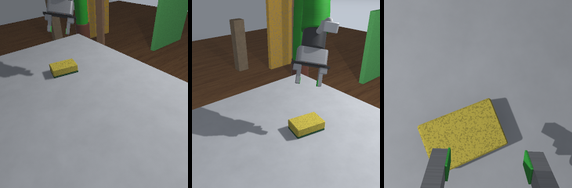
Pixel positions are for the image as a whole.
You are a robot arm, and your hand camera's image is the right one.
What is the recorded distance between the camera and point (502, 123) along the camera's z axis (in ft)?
0.971

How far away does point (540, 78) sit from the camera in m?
0.318

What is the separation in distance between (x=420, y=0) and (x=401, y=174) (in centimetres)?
22.7

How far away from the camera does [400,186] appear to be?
0.846ft

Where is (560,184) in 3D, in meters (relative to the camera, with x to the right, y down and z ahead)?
(0.113, 0.123, 0.302)

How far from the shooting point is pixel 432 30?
11.54 inches

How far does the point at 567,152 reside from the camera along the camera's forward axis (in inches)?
12.22

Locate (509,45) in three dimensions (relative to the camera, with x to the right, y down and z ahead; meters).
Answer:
(0.045, -0.069, 0.314)

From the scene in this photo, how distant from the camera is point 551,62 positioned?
0.325 metres

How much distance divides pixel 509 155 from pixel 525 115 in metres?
0.059

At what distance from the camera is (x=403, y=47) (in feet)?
0.924

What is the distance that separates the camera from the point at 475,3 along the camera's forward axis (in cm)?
31.2
